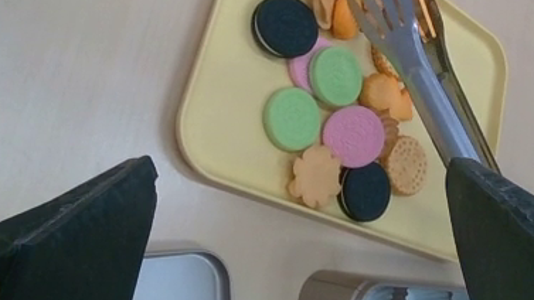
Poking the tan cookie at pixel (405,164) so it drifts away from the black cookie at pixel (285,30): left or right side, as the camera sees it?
left
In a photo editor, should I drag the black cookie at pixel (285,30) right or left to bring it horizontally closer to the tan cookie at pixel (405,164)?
right
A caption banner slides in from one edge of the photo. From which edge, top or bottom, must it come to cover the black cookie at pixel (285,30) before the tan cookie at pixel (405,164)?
top
